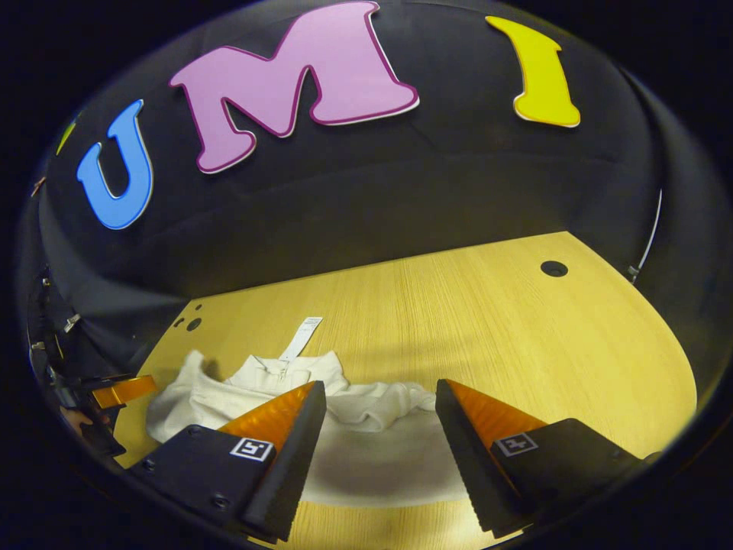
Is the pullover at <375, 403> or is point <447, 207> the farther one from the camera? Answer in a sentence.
Point <447, 207> is farther.

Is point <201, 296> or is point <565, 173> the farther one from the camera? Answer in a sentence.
Point <201, 296> is farther.

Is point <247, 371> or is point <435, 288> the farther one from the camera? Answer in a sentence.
Point <435, 288> is farther.

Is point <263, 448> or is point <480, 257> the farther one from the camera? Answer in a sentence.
Point <480, 257> is farther.

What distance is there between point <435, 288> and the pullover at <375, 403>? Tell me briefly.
About 25.4 centimeters, straight-line.

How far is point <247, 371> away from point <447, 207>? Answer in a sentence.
I'd say 47.4 centimeters.

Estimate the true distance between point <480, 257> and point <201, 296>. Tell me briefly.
Straight line: 72.7 centimeters.

